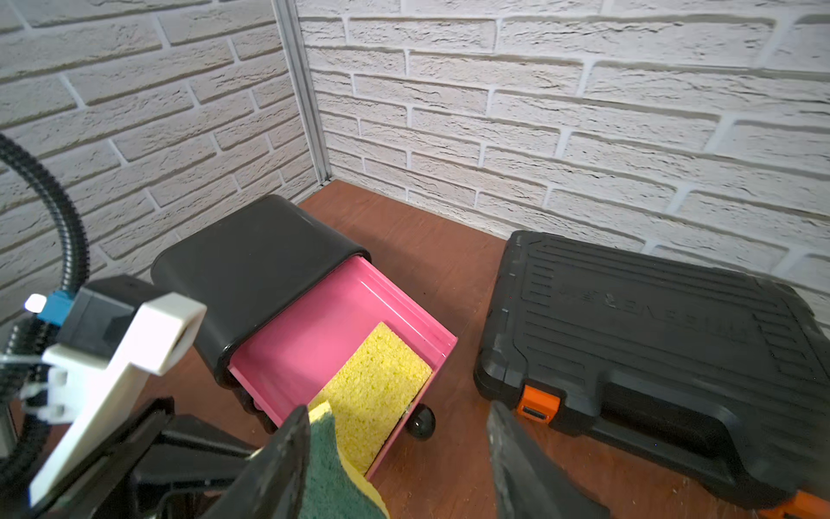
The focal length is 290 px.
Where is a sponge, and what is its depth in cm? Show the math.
Position in the image: (370, 393)
Edges: (340, 370), (398, 420)
Size in the image = √((398 − 340)² + (420 − 370)²) = 77 px
Real size ≈ 7.3 cm
Distance from the camera = focal length × real size / size in the image = 290 × 7.3 / 77 = 27.5 cm
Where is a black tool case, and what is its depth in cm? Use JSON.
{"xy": [678, 357], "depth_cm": 32.9}
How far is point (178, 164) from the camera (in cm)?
58.7
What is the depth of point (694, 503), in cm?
30.2
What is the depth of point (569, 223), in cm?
53.6
